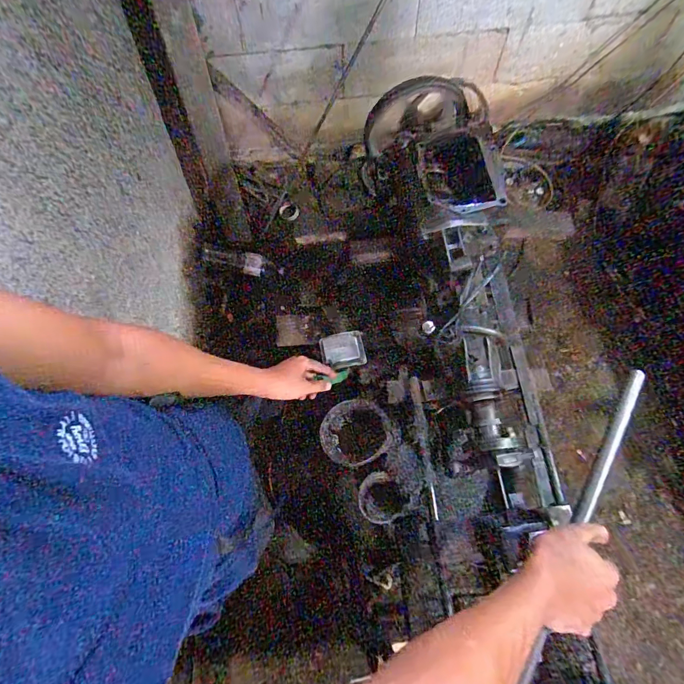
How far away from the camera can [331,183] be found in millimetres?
894

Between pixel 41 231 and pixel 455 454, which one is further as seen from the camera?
pixel 41 231

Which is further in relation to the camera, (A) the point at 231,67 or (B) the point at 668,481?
(A) the point at 231,67

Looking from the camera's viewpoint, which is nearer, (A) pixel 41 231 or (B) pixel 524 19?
(A) pixel 41 231

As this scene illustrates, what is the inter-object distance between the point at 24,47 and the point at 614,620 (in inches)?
80.68

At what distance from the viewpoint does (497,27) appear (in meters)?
1.259

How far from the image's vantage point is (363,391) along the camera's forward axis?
731mm

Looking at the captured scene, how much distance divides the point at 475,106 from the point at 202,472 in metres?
1.591

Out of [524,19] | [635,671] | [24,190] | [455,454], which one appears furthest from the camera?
[524,19]

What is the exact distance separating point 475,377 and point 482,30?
1277 millimetres

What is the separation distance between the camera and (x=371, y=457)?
67.7cm

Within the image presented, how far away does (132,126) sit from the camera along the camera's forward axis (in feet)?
3.554

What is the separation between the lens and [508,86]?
1.442 metres

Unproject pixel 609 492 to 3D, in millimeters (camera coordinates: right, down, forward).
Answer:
(854, 482, 1236)

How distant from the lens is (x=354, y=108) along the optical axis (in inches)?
58.19

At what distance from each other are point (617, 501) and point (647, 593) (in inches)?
10.33

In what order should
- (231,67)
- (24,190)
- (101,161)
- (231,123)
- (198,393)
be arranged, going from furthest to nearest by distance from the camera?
1. (231,123)
2. (231,67)
3. (101,161)
4. (24,190)
5. (198,393)

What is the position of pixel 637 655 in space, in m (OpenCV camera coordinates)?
(0.855, 0.907, 1.118)

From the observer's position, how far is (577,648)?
1.976 ft

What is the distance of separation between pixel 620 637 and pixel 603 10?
1.934 meters

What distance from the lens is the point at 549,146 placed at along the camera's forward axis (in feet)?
5.250

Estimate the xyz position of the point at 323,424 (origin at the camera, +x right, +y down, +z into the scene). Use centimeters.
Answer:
(-3.5, 15.2, 71.0)

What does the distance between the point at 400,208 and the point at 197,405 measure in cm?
55.8
